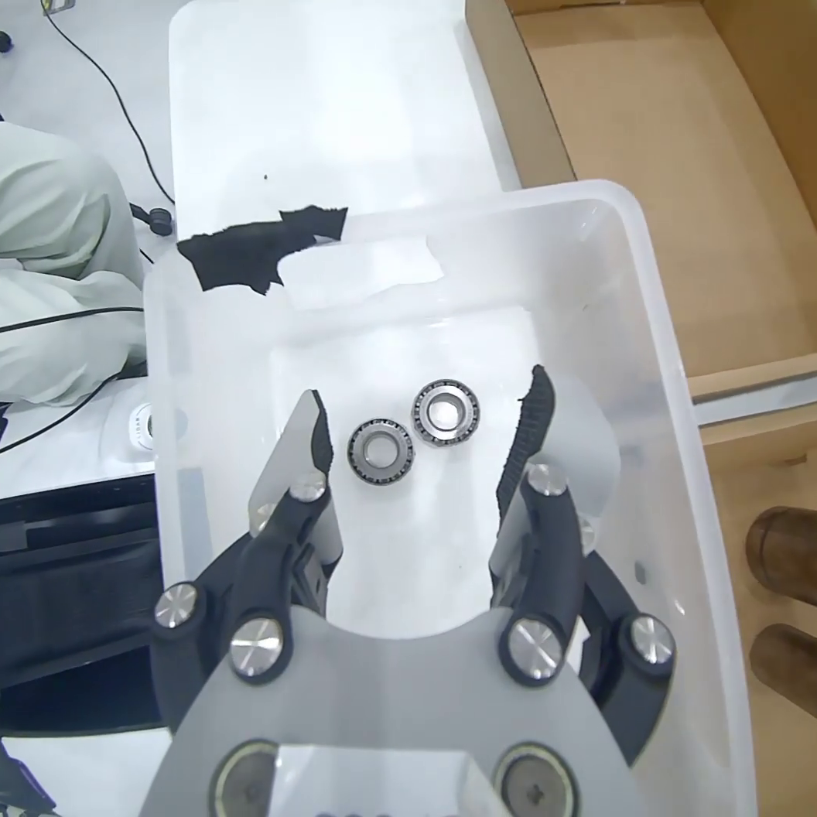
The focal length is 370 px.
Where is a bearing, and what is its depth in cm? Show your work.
Pixel: (381, 450)
Edge pixels: (381, 418), (381, 485)
Span in pixels = 485 - 418 = 67 px
Actual span ≈ 3.7 cm
Depth = focal length × actual span / span in pixels = 370 × 3.7 / 67 = 20.4 cm
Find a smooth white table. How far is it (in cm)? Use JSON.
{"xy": [316, 100], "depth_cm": 26.2}
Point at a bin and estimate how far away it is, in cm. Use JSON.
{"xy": [657, 326], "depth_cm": 13.1}
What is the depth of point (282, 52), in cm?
27.0
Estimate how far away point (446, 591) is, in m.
0.210
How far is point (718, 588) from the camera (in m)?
0.117
